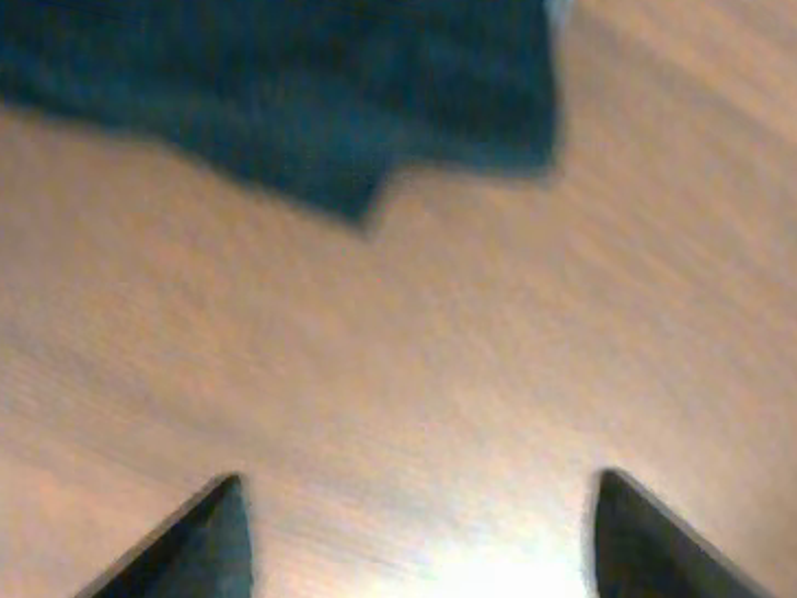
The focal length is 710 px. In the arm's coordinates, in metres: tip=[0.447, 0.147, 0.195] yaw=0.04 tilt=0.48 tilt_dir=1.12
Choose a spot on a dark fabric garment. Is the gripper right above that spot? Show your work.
Dark fabric garment: at (276, 14)
Where the gripper would land: (305, 318)
Offset right in the image ≈ -0.013 m
Offset up in the image ≈ 0.120 m
Image right, in the arm's axes = (cos(yaw), sin(yaw)) = (cos(0.04), sin(0.04)) = (0.999, 0.040)
Image up, in the arm's axes = (-sin(yaw), cos(yaw)) = (-0.040, 0.999)
Move = offset right × image right + offset up × image up = -0.013 × (0.999, 0.040) + 0.120 × (-0.040, 0.999) = (-0.018, 0.119) m
Target = tip + move = (0.447, 0.147) + (-0.018, 0.119) = (0.429, 0.266) m
Length of the move = √((-0.018)² + 0.119²) = 0.120 m
Lined up (within 0.02 m)? 0.120 ≥ 0.02, so no
